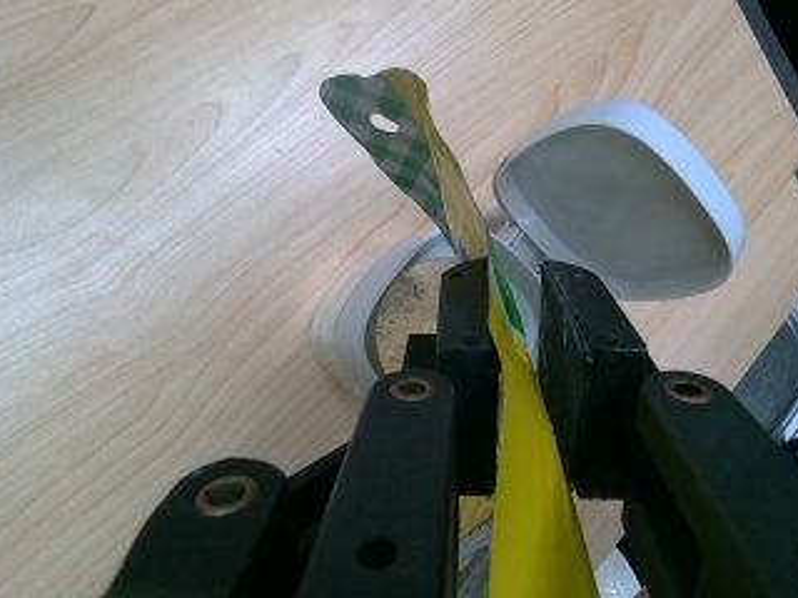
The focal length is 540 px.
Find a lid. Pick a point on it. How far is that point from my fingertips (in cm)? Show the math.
Where the fingertips would meet: pixel (509, 308), depth ≈ 11.2 cm
Lid: pixel (609, 190), depth ≈ 17.0 cm
Ahead = object depth − fingertip depth = 17.0 − 11.2 = 5.8 cm
Right of the fingertips ≈ 3.7 cm
Down from the fingertips ≈ -3.6 cm
Total distance = √(ahead² + right² + down²) = √(5.8² + 3.7² + (-3.6)²) = 7.8 cm
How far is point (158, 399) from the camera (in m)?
0.25
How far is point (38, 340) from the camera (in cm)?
23.2
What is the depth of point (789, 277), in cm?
43.4
